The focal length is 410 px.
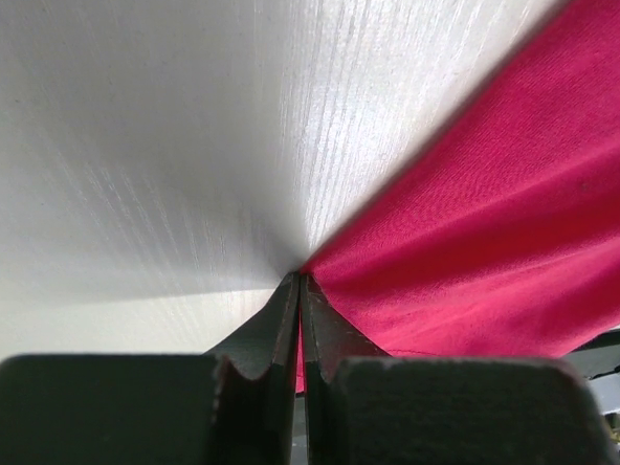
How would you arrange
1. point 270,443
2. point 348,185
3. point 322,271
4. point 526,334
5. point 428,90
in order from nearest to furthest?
point 270,443 < point 428,90 < point 348,185 < point 322,271 < point 526,334

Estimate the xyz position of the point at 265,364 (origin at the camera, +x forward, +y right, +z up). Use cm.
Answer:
(7.0, -0.8, -2.3)

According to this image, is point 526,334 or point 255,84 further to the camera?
point 526,334

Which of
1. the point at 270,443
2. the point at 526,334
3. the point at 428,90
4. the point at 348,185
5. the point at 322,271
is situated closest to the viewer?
the point at 270,443

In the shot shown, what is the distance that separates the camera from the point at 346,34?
73 mm

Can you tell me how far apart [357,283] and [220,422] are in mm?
111

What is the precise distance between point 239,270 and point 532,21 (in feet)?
0.329

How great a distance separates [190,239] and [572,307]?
6.17 inches

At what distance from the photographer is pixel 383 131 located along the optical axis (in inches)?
3.63

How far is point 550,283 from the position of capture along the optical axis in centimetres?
16.2

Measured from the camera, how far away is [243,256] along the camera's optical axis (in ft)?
0.415

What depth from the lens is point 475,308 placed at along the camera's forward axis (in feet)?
0.575

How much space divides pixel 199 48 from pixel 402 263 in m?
0.092

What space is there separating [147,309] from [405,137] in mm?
107

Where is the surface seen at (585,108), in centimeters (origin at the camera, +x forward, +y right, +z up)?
(9.1, 6.1, 2.7)

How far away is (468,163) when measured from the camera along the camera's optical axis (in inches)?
3.97

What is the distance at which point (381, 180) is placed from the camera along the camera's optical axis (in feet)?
0.347

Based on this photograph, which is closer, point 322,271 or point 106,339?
point 322,271

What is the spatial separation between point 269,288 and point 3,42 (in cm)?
10.2

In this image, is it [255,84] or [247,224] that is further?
[247,224]

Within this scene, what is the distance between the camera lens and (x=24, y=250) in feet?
0.352

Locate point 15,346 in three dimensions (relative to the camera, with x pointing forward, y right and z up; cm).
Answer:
(15.4, -11.3, -4.4)

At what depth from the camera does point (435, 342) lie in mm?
202
